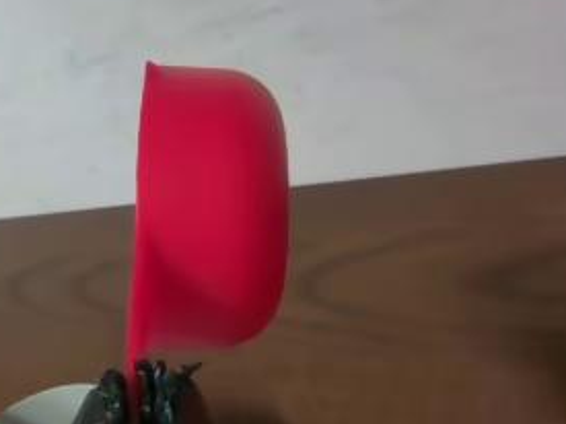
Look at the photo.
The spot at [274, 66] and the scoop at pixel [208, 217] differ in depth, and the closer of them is the scoop at pixel [208, 217].
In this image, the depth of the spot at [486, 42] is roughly 41.6 cm.
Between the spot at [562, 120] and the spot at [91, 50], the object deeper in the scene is the spot at [91, 50].
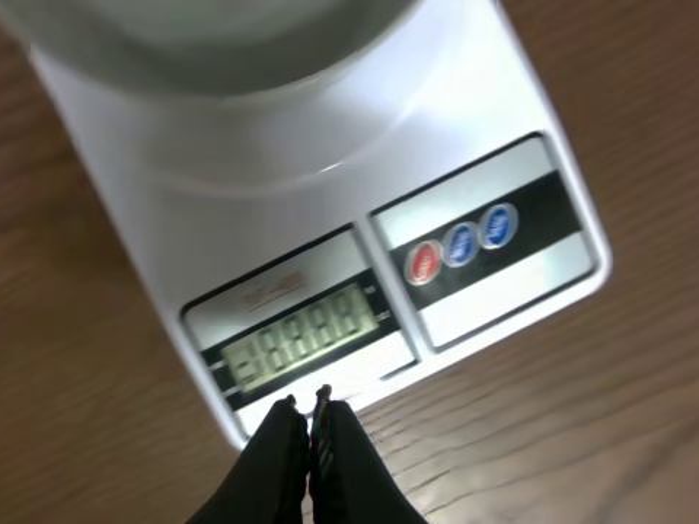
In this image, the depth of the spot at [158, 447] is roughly 17.6 cm.
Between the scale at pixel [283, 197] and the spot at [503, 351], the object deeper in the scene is the spot at [503, 351].
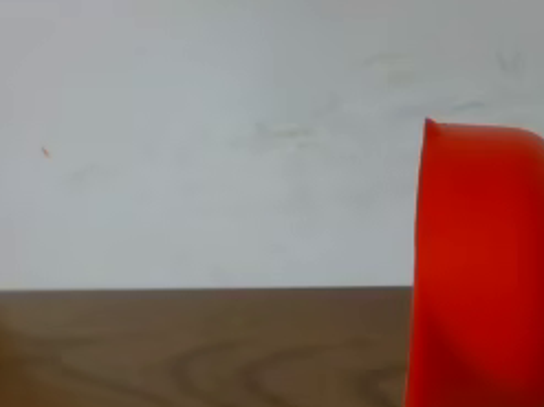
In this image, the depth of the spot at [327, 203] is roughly 55.5 cm.
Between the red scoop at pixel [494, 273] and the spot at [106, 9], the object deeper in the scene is the spot at [106, 9].
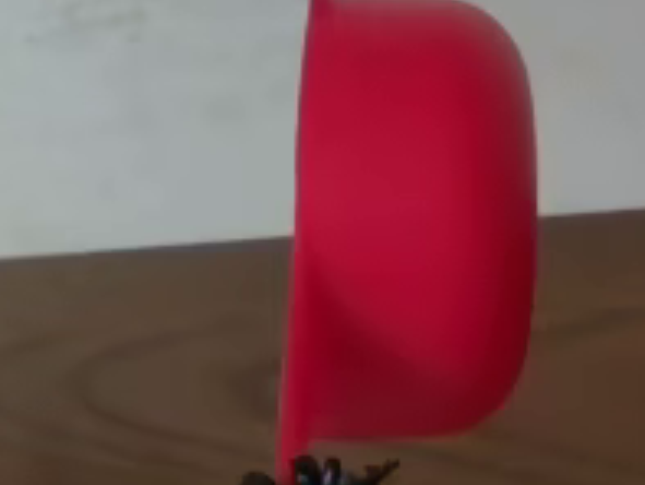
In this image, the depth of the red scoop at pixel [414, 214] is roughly 9.9 cm.
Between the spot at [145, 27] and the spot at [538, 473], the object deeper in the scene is the spot at [145, 27].
